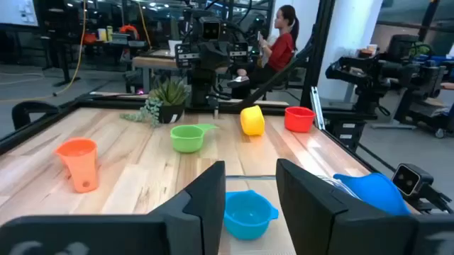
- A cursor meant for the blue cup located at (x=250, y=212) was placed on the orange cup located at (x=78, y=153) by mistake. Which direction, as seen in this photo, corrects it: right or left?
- right
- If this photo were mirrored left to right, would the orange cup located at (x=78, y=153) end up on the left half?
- no
